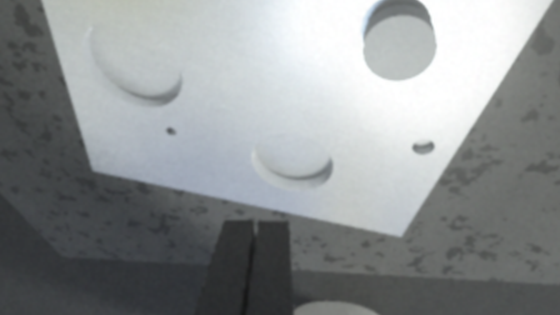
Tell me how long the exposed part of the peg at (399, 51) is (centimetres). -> ~0.9 cm
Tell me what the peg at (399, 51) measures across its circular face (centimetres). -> ~2.8 cm
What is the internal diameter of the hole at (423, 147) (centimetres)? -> ~1.1 cm
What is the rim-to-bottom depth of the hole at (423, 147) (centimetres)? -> ~0.5 cm
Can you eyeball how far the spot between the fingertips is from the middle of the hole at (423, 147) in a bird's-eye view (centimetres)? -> ~7.6 cm
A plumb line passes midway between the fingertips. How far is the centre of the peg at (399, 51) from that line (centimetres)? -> ~3.9 cm
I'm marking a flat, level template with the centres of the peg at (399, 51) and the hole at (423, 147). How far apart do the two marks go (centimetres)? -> ~6.0 cm
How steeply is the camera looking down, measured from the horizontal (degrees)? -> ~44°
